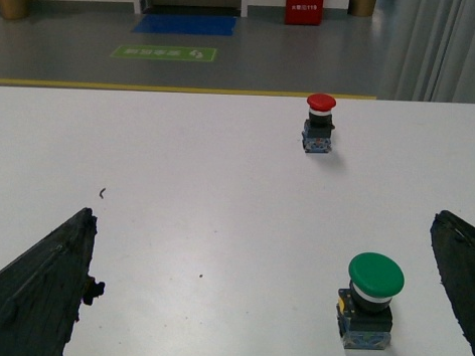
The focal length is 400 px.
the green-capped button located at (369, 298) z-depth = 27 cm
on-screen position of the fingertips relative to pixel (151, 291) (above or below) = above
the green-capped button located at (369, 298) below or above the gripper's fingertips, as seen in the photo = below
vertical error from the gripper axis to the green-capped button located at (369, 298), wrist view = down 17 cm
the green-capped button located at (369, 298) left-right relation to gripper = right
